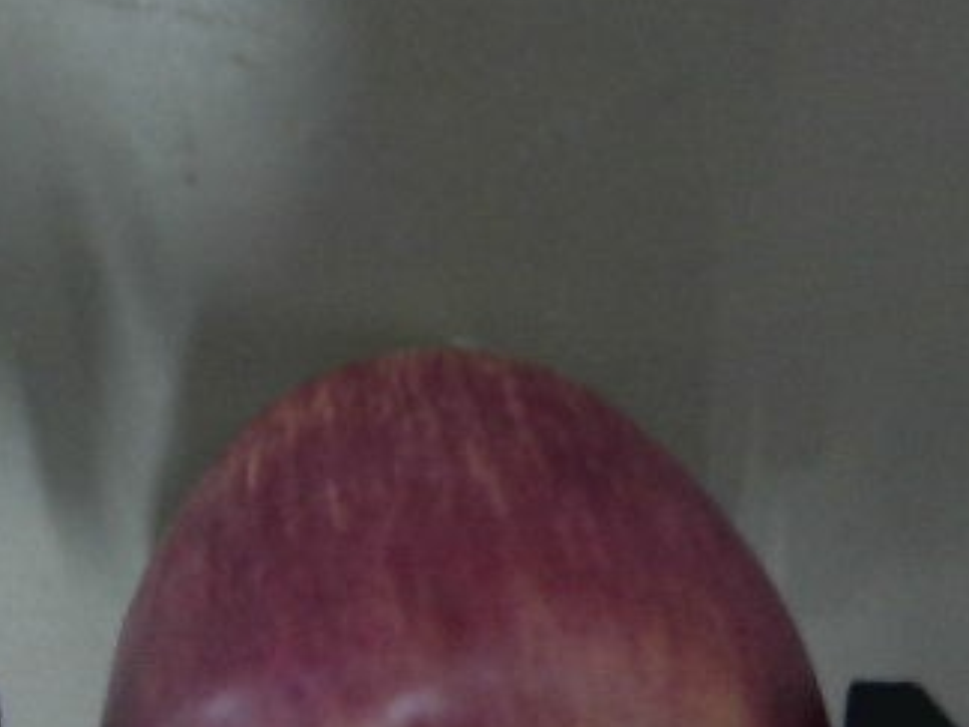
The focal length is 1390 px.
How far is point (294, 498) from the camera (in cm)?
13.4
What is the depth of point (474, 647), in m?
0.12
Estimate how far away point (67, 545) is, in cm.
17.6
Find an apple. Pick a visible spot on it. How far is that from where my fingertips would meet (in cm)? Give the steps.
Where the fingertips would meet: at (414, 718), depth ~ 16.0 cm
Apple: at (462, 671), depth ~ 11.8 cm
Ahead = object depth - fingertip depth = 11.8 - 16.0 = -4.2 cm
Right of the fingertips ~ 0.1 cm
Down from the fingertips ~ -1.9 cm
Total distance = sqrt(ahead**2 + right**2 + down**2) = sqrt((-4.2)**2 + 0.1**2 + (-1.9)**2) = 4.6 cm
